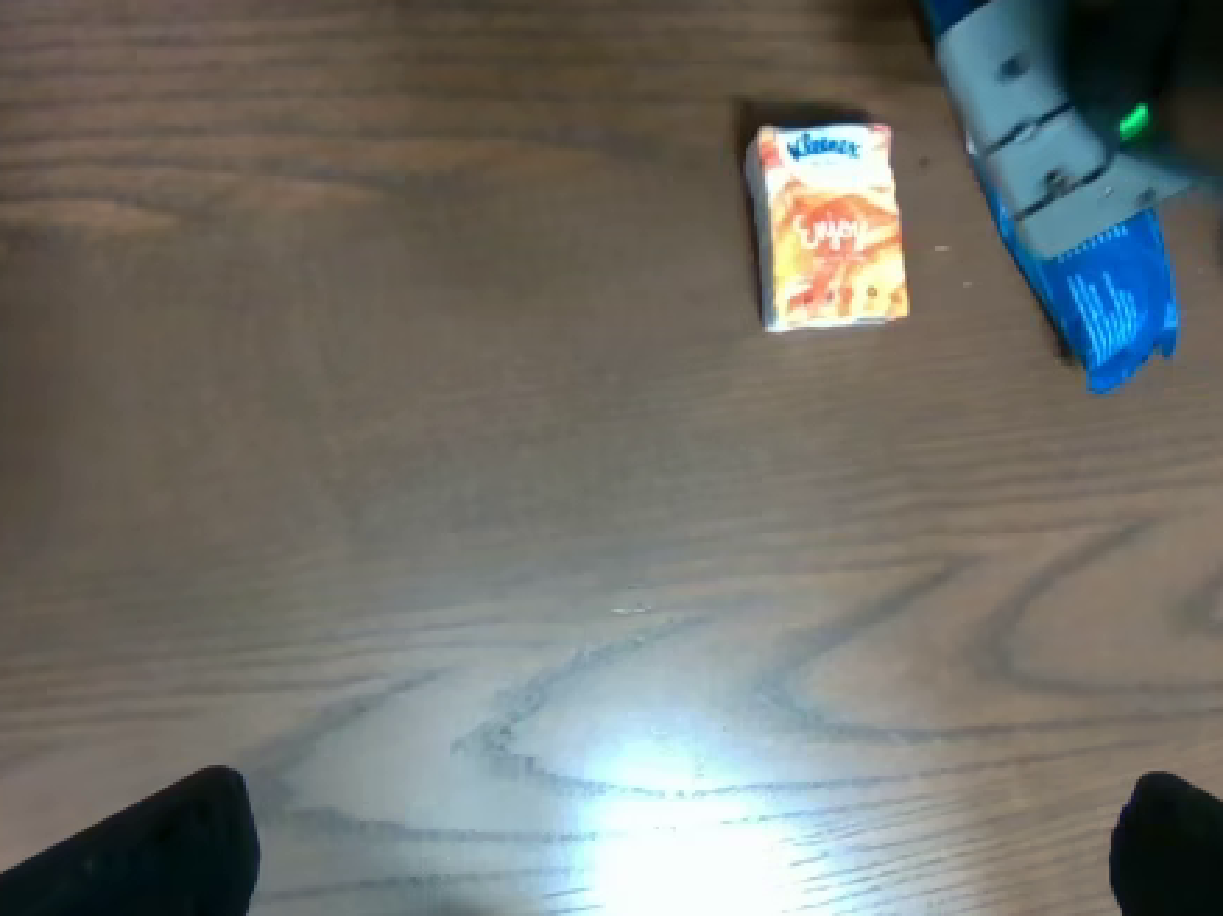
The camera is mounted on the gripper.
[request] How far is the blue packet near [1104, 289] away from the orange packet near [819, 168]? A rough figure will do. Answer in a sentence.
[reply] A straight line from the blue packet near [1104, 289] to the orange packet near [819, 168] would be 5 inches long.
[request] How wide must the gripper open to fit around the orange packet near [819, 168]? A rough figure will do. Answer in a sentence.
[reply] The orange packet near [819, 168] measures 2 inches across.
[request] How far does the camera sit from the orange packet near [819, 168]? A rough figure will do. Answer in a sentence.
[reply] The image puts the orange packet near [819, 168] at a depth of 13 inches.
